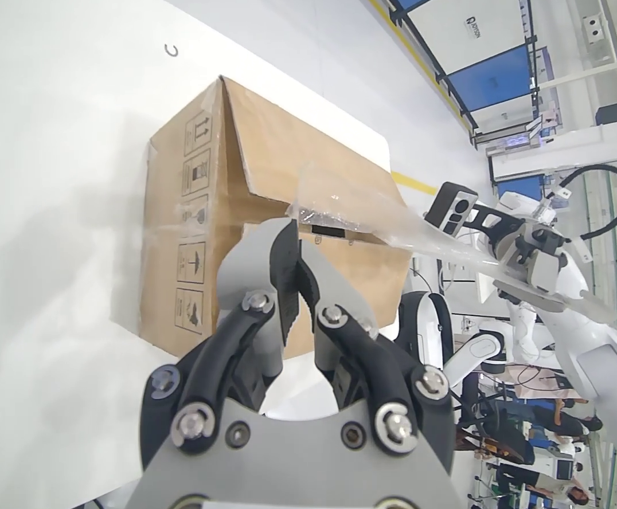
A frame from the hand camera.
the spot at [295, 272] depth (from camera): 12.0 centimetres
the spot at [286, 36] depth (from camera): 137.6 centimetres
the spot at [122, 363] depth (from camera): 28.5 centimetres
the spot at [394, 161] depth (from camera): 228.5 centimetres
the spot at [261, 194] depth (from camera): 18.1 centimetres
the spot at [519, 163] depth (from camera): 516.6 centimetres
